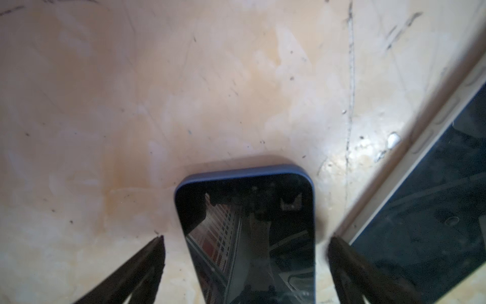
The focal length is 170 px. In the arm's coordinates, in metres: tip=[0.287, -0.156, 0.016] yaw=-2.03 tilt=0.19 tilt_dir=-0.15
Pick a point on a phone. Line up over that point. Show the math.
Phone: pixel (245, 211)
Where the gripper would land: (245, 242)
Error right in the image ≈ 0.000 m
Error up in the image ≈ 0.020 m
Image right, in the arm's axes = (cos(yaw), sin(yaw)) = (cos(-2.03), sin(-2.03)) = (-0.443, -0.896)
Image up, in the arm's axes = (-sin(yaw), cos(yaw)) = (0.896, -0.443)
Move = error right · image right + error up · image up = 0.000 · (-0.443, -0.896) + 0.020 · (0.896, -0.443) = (0.018, -0.009) m
New position = tip + move = (0.287, -0.156) + (0.018, -0.009) = (0.305, -0.165) m
Length of the move = √(0.018² + (-0.009)²) = 0.02012 m
Lined up before the move (within 0.02 m)? 0.02012 ≥ 0.02, so no
